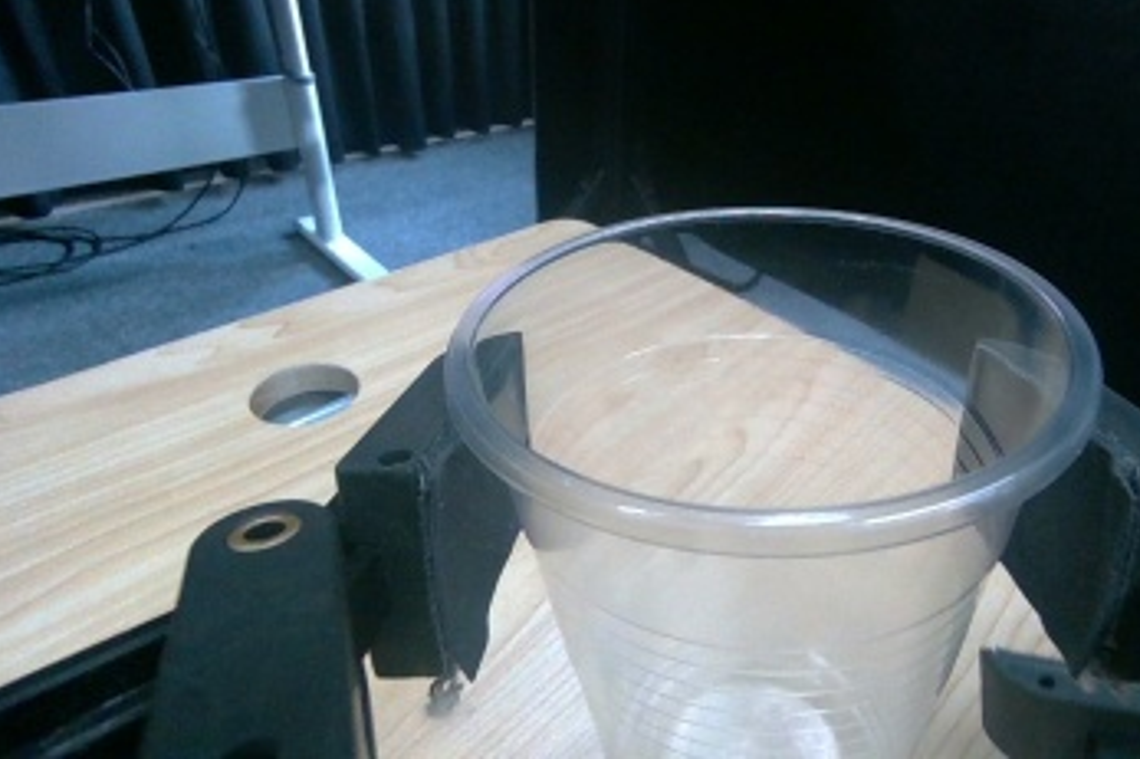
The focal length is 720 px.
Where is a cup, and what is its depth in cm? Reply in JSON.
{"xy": [803, 372], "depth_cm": 13.6}
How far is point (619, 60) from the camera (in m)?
1.27
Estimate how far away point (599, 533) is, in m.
0.07
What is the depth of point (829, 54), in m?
1.21
